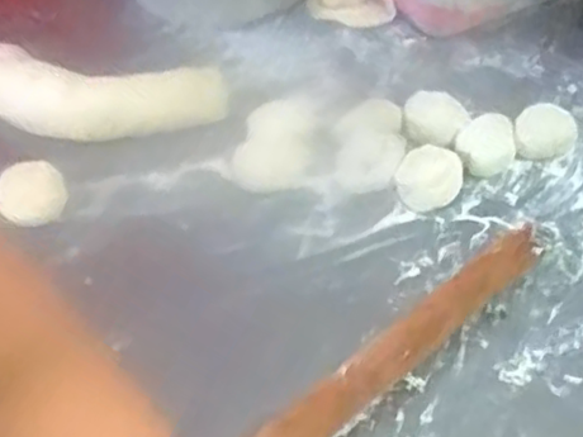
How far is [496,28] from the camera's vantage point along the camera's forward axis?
84.6cm

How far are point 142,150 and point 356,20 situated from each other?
0.27 m

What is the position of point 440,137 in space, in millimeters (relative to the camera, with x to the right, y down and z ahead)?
(129, -71, 722)

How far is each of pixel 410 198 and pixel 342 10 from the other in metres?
0.30

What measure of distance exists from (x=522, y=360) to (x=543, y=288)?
0.226ft

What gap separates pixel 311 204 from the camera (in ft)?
2.39

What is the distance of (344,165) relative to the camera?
0.75m

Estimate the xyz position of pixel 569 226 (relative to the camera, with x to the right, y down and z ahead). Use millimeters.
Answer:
(223, 6, 653)

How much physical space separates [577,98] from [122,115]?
0.43 m

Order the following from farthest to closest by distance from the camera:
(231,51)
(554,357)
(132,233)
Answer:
1. (231,51)
2. (132,233)
3. (554,357)

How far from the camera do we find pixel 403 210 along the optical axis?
69.2 centimetres

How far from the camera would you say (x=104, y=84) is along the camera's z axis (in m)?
0.82

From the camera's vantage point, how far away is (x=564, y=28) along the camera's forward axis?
826 millimetres

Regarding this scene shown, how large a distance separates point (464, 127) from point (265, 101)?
0.21 m

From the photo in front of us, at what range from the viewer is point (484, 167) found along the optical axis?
70.3cm

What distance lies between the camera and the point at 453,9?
0.84 m

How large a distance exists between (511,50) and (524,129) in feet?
0.52

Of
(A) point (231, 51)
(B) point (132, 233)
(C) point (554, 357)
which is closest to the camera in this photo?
(C) point (554, 357)

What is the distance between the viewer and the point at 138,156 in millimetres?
802

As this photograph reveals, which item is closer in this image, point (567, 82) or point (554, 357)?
point (554, 357)

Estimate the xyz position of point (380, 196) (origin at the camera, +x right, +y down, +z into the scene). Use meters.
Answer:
(0.076, -0.018, 0.713)

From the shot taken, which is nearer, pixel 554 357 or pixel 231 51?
pixel 554 357
